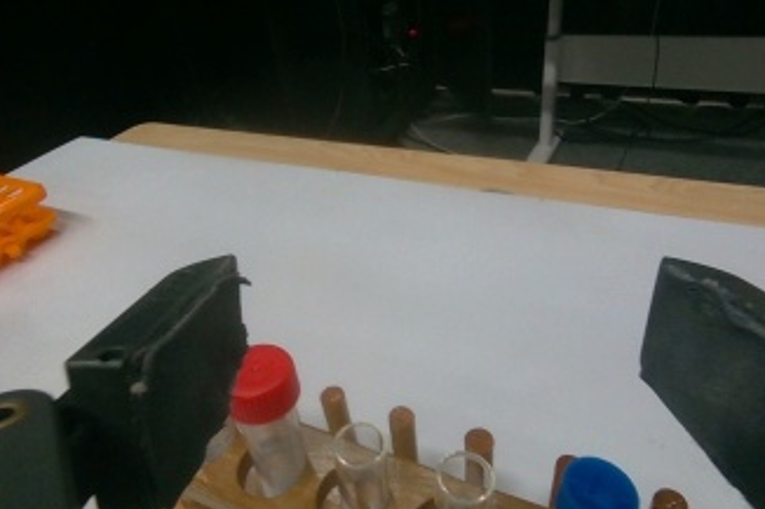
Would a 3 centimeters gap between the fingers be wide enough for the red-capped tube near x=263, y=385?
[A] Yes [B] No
A
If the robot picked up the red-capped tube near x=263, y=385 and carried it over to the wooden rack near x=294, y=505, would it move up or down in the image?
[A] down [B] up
A
